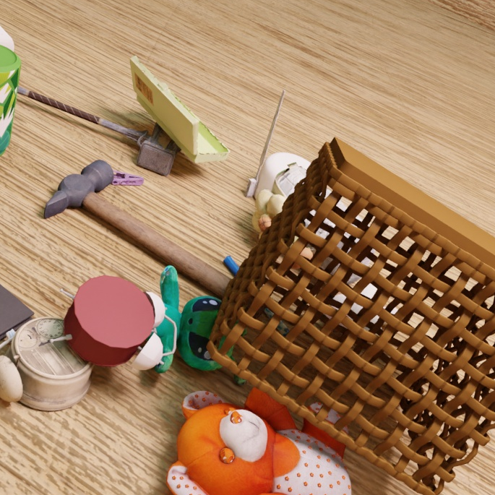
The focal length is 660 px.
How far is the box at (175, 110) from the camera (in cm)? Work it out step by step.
Endpoints: (130, 60), (225, 159)
Physical span ≈ 21.3 cm
Span in pixels = √((225 - 130)² + (159 - 60)²) = 137 px
Distance from the camera = focal length × physical span / span in pixels = 660 × 21.3 / 137 = 102.6 cm
